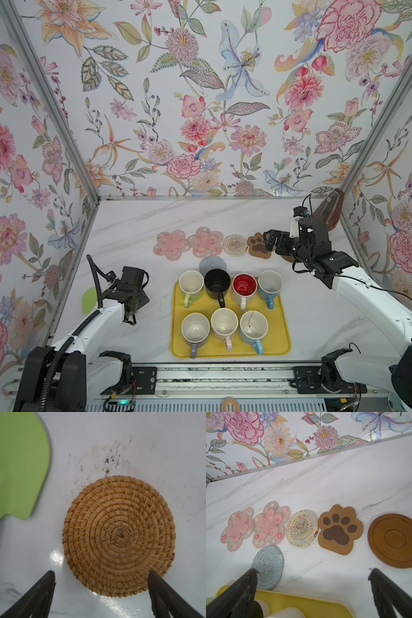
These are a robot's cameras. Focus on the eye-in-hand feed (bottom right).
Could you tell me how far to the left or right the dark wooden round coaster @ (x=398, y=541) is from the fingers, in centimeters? Approximately 18.7 cm right.
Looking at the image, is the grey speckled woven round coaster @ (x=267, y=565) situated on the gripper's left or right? Left, as far as I can tell.
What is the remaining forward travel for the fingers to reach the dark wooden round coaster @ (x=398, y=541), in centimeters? Still 12.8 cm.
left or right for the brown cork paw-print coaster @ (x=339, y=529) Hmm, right.
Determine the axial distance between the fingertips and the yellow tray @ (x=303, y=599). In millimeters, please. 85 mm forward.
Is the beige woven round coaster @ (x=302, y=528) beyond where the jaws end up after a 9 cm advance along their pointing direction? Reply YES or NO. YES
